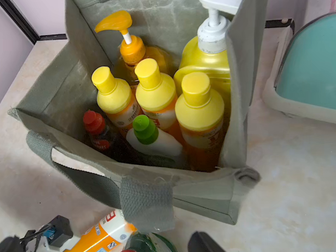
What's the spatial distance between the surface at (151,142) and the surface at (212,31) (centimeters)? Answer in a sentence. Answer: The straight-line distance between the surface at (151,142) and the surface at (212,31) is 14.5 centimetres.
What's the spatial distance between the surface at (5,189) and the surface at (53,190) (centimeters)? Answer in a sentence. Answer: The straight-line distance between the surface at (5,189) and the surface at (53,190) is 16.5 centimetres.
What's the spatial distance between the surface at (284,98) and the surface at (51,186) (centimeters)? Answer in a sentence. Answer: The straight-line distance between the surface at (284,98) and the surface at (51,186) is 51.3 centimetres.
